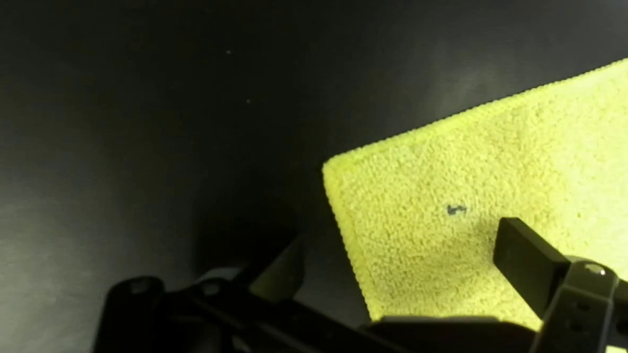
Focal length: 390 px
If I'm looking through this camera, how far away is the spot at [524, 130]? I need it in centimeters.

The camera is 15.7 centimeters from the spot at [524, 130].

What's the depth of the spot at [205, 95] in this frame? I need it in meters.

Close to 0.137 meters.

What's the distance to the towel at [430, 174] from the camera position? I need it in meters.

About 0.151 meters from the camera.

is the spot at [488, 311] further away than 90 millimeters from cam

yes

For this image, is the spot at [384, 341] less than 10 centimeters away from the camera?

yes

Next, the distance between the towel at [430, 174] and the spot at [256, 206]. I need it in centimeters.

That's roughly 6.8 centimeters.

